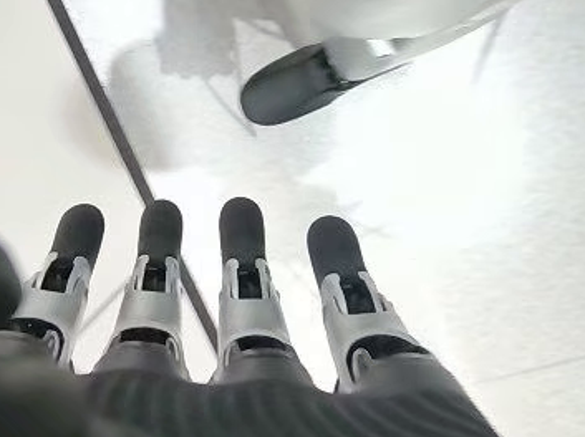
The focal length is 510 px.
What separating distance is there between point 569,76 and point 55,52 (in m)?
0.490

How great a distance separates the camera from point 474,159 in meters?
0.547

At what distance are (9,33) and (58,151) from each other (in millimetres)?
122

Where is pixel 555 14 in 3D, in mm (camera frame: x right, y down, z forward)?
(219, -180, 522)

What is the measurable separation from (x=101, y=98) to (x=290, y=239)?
0.893ft

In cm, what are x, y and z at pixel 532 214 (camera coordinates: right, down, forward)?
(21.1, -0.6, 55.5)

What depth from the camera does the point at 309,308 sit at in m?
0.596

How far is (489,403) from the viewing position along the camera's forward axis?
60.6cm

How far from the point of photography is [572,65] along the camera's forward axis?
20.61 inches

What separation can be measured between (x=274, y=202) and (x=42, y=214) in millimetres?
263

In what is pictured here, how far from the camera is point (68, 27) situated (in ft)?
1.828

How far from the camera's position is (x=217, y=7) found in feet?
1.846

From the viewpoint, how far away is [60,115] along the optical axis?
48.4 cm

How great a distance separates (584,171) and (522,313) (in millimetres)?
143

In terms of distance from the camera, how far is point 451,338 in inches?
23.35

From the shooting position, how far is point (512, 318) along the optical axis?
582 millimetres

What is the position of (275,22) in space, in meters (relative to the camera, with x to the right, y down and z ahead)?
(-0.018, -0.210, 0.558)

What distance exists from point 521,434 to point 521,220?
0.218m
